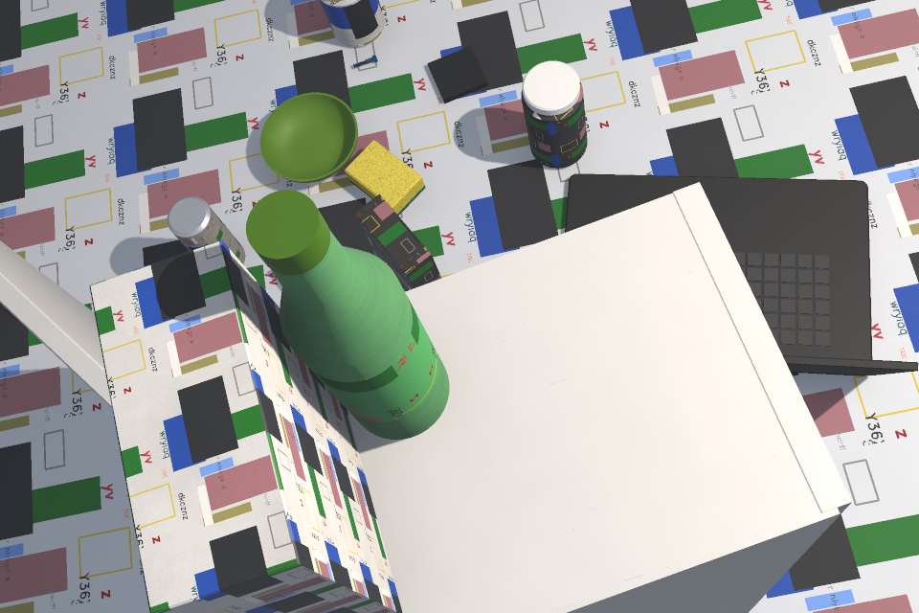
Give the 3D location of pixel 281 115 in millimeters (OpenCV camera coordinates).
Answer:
(-234, -251, 1462)

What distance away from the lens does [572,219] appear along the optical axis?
1359mm

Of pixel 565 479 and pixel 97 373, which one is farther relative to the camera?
pixel 97 373

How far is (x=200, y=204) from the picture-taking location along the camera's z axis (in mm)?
1303

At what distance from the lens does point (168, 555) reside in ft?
1.41

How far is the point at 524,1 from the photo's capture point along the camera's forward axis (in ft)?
4.91

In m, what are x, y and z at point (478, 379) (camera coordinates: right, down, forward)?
(0.011, 0.043, 0.646)

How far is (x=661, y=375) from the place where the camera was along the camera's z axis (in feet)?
2.07

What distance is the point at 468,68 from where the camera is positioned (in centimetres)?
146.1

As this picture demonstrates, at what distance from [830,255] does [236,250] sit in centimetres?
71.7

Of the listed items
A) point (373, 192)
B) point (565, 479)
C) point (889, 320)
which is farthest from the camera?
point (373, 192)

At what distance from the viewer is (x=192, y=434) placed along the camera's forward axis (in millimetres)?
445

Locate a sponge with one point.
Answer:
[385, 176]

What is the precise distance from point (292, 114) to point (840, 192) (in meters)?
0.70

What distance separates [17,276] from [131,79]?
80.5 cm

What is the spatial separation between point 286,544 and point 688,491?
0.26 meters

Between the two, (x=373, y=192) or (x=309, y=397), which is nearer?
(x=309, y=397)

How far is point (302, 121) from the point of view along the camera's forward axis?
4.829 feet

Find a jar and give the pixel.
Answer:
(554, 114)
